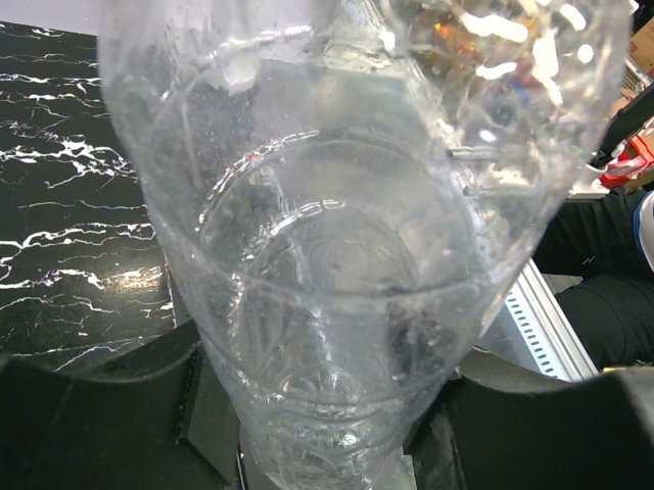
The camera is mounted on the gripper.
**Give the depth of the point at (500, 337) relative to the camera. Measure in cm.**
roughly 61.8 cm

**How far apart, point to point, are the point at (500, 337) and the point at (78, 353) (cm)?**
roughly 56.5 cm

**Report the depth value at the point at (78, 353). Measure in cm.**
roughly 39.6 cm

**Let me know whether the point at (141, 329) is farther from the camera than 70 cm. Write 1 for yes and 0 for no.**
0

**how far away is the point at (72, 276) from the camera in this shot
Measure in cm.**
roughly 43.2 cm

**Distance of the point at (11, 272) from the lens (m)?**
roughly 0.412 m

